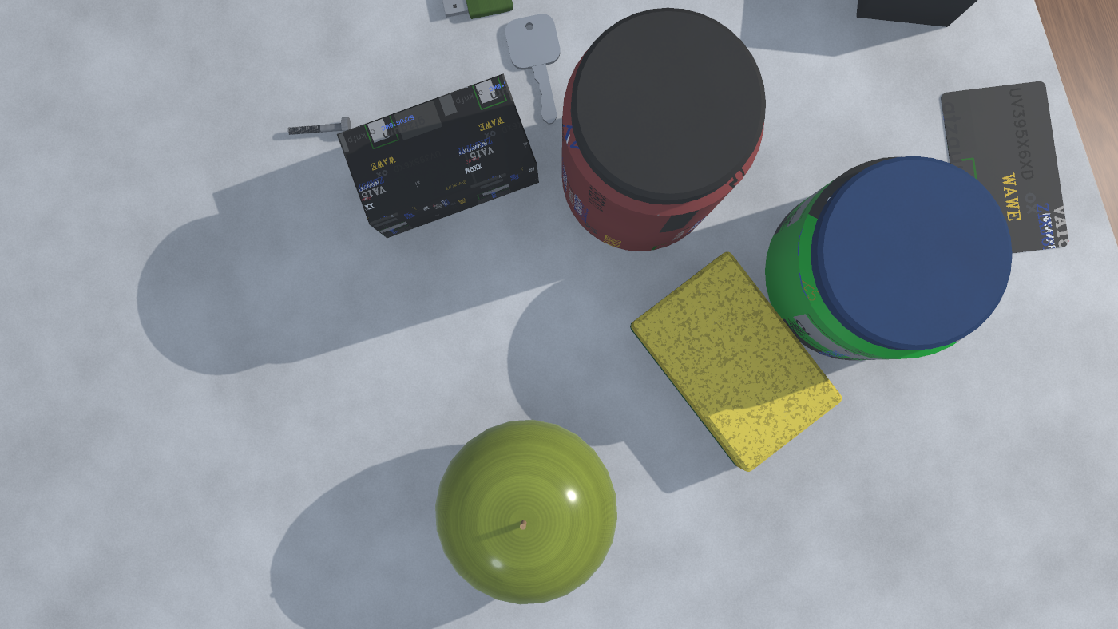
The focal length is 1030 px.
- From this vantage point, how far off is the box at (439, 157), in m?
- 0.474 m.
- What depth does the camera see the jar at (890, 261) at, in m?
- 0.423 m.
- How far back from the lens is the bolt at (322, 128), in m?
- 0.518 m.
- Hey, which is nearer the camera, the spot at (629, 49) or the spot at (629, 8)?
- The spot at (629, 49).
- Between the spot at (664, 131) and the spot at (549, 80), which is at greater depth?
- The spot at (549, 80).
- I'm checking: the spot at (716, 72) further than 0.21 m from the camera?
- Yes.
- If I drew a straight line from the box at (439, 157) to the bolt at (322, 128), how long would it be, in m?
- 0.082 m.
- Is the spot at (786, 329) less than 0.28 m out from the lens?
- No.
